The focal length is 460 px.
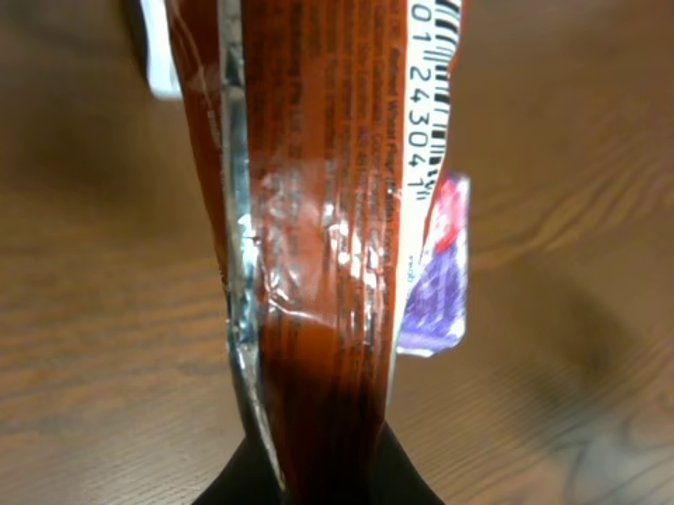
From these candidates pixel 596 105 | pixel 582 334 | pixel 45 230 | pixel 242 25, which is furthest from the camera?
pixel 596 105

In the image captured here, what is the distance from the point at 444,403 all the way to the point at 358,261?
0.327 metres

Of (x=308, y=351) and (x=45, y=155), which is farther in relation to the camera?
(x=45, y=155)

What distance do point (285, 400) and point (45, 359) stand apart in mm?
238

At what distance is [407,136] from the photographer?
67mm

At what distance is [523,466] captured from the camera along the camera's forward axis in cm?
38.5

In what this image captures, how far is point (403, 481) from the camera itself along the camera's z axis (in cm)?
6.0

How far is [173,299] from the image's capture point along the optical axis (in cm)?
27.9

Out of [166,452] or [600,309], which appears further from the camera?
[600,309]

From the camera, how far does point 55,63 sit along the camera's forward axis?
0.270 meters

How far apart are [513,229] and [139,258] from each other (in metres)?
0.322

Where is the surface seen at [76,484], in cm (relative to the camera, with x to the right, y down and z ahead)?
(-14.2, 12.7, 23.9)

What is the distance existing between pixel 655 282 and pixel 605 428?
0.592 ft

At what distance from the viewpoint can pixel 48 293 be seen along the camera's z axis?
0.248 meters

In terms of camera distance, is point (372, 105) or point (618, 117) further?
point (618, 117)

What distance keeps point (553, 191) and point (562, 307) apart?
0.115m

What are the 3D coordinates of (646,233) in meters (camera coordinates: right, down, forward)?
(0.345, -0.021, 0.524)

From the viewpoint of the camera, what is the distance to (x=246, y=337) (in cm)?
6.4

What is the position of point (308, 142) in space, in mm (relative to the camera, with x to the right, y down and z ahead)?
(-4, -15, 63)

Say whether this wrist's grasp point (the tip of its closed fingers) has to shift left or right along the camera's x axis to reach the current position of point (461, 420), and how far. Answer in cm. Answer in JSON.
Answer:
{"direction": "right", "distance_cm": 10.3}

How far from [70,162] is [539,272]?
0.394 meters

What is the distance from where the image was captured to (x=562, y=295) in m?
0.442

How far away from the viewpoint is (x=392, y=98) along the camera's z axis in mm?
65

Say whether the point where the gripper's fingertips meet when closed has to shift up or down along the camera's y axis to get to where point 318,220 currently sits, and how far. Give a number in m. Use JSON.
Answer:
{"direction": "up", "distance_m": 0.038}

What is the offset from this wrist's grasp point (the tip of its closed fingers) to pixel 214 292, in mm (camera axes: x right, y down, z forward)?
(-74, -8, 196)

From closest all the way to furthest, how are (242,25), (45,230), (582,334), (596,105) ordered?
(242,25)
(45,230)
(582,334)
(596,105)

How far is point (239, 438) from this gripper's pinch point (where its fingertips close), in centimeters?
21.3
